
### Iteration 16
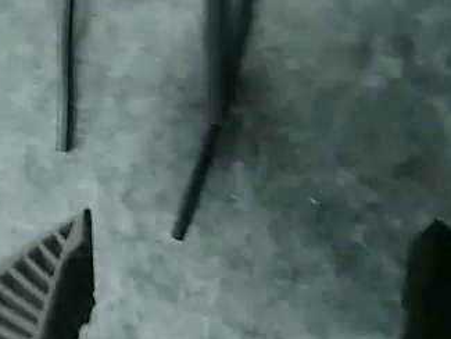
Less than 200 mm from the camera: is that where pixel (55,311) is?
Yes

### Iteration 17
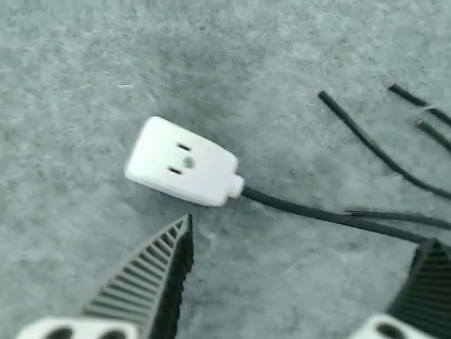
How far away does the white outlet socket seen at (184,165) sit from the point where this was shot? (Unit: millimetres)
154 mm
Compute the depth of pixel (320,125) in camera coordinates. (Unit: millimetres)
204 mm
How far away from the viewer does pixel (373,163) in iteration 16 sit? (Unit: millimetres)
140 mm
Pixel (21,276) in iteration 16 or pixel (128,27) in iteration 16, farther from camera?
Pixel (128,27) in iteration 16

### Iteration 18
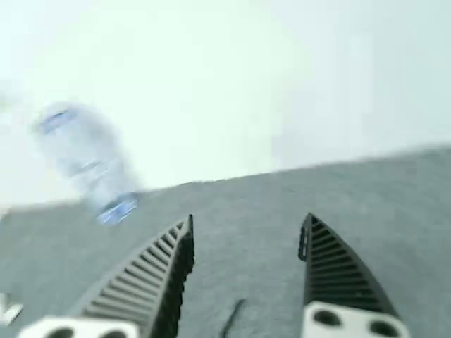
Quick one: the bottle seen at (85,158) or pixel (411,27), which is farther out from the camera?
The bottle seen at (85,158)
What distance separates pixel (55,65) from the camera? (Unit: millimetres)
457 mm

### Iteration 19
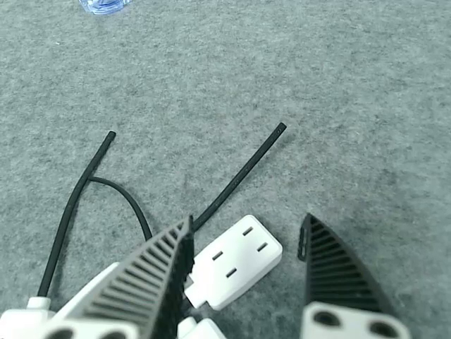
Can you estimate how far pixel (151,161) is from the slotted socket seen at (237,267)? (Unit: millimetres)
108 mm
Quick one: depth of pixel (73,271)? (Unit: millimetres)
201 mm
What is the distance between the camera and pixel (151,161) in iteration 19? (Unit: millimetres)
239 mm
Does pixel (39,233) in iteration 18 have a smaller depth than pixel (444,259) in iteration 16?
No

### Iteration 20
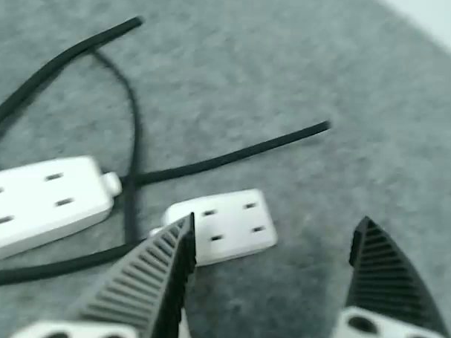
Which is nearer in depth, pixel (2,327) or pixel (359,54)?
Pixel (2,327)
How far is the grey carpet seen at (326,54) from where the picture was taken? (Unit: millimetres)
277 mm

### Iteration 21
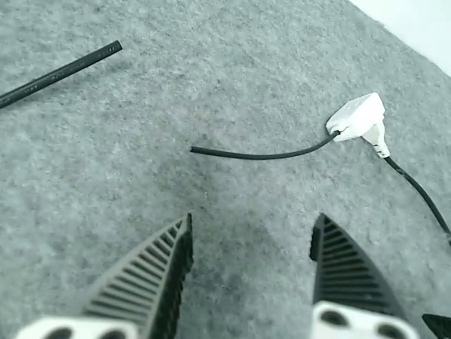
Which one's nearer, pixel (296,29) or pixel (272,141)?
Pixel (272,141)
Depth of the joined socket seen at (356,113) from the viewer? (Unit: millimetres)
252 mm
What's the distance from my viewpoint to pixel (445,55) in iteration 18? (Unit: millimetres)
461 mm
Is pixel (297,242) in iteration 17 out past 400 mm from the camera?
No
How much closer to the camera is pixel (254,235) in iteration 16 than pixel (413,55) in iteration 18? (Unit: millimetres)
306 mm
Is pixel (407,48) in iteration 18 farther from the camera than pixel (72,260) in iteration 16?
Yes
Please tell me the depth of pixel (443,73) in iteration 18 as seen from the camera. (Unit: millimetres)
481 mm
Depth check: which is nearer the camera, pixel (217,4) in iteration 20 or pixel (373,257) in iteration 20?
Pixel (373,257) in iteration 20
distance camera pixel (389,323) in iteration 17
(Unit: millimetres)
70 mm
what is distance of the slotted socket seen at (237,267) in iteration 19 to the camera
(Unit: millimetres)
172 mm
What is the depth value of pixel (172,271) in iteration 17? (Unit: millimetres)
96 mm
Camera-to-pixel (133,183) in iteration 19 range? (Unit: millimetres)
230 mm
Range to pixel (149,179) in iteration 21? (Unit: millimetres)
184 mm
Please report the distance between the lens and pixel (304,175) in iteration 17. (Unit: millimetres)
193 mm
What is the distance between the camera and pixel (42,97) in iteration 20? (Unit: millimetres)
175 mm
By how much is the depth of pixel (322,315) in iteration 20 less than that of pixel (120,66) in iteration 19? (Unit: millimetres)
130 mm
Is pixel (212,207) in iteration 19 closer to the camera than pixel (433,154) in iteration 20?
Yes
